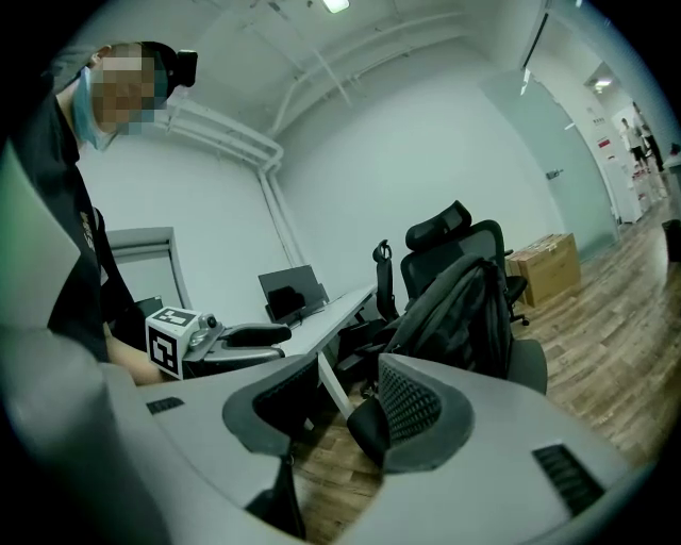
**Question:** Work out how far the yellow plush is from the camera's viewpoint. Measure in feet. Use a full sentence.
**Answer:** I don't see the yellow plush anywhere in the frame.

**Question:** Between the dark bag near 466,312 and the spot at pixel 425,271, what's the distance in feet? Tell me briefly.
**Answer:** Roughly 1.9 ft in a straight line.

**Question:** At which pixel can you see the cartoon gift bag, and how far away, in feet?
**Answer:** I can't see the cartoon gift bag here.

